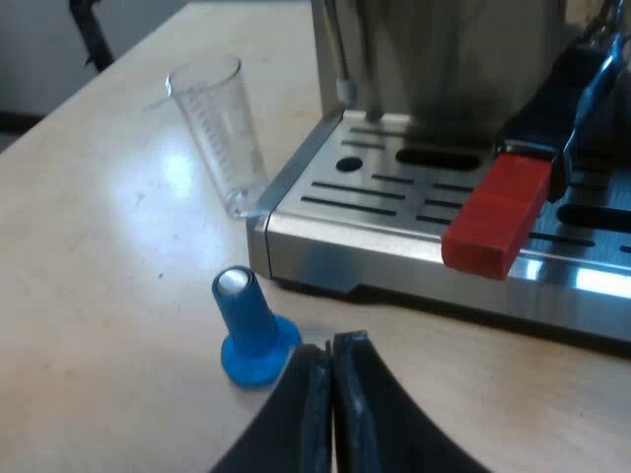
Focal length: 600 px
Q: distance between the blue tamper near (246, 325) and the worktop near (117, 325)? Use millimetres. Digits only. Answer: 133
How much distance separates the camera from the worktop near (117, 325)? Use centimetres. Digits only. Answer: 42
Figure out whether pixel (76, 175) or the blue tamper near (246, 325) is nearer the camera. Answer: blue tamper near (246, 325)
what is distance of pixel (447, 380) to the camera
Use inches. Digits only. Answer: 13
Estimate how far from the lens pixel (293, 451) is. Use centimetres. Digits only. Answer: 7
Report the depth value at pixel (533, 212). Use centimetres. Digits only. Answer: 21
